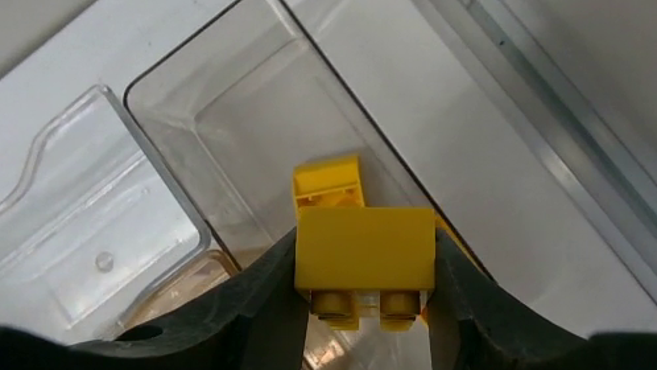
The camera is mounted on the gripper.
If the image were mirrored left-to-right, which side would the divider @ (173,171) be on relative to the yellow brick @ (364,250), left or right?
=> right
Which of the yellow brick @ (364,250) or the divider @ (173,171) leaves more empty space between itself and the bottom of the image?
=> the divider
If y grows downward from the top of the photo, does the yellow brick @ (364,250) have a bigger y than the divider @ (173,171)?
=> yes
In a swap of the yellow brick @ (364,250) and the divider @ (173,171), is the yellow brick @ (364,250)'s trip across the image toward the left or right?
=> left
